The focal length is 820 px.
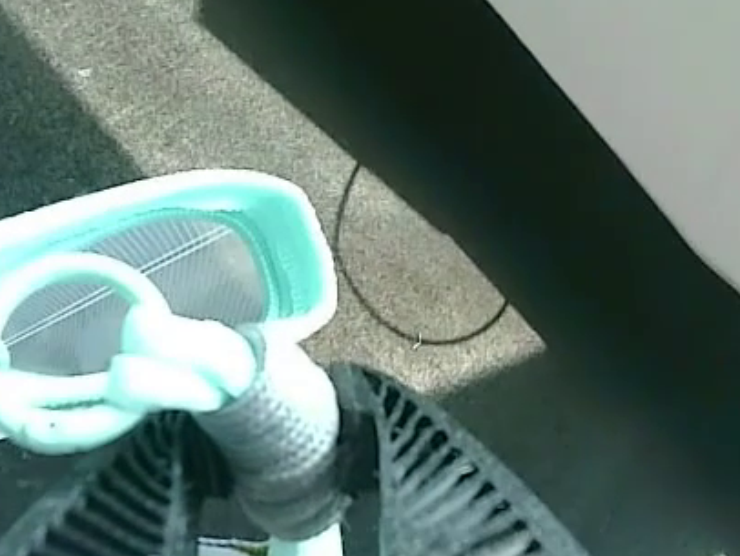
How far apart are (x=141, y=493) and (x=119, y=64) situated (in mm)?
300

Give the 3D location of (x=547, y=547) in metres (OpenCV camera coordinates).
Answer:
(0.019, 0.030, 0.091)

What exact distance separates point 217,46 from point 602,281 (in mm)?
228

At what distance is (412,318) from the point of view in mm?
387

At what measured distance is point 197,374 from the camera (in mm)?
102

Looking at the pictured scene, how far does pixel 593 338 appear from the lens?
422 millimetres

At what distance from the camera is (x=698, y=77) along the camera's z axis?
350 mm

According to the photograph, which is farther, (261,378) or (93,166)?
(93,166)

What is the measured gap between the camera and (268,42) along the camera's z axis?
0.395 meters

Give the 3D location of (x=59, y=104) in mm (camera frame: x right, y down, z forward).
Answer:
(-132, -74, 349)

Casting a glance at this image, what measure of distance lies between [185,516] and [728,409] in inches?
15.89

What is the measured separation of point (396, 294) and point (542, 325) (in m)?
0.080

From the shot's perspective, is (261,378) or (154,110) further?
(154,110)

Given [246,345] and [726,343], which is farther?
[726,343]

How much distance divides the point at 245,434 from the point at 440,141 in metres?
0.325

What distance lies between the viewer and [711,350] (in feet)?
1.468

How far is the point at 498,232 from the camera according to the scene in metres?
0.417

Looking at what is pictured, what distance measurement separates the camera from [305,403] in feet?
0.371

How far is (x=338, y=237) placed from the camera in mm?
382

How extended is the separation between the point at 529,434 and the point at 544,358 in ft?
0.129

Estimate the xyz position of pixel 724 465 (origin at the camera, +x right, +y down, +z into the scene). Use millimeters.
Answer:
(184, 98, 432)
